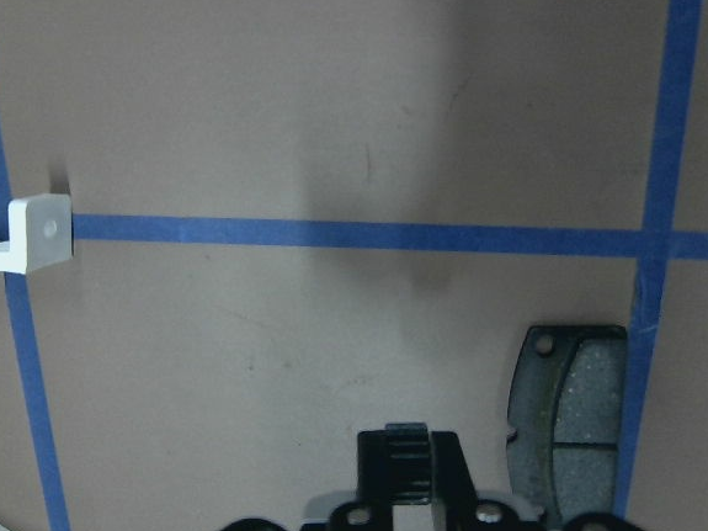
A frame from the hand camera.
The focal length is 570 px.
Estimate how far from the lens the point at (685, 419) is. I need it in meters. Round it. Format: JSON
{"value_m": 0.22}
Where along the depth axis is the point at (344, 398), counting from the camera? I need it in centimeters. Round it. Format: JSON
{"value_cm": 23}
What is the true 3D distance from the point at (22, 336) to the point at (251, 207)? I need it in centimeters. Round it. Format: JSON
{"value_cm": 11}
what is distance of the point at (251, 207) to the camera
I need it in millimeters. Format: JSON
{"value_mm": 210}
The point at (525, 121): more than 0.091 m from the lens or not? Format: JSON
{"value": true}
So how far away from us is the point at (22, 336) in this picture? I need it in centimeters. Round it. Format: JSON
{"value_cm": 24}
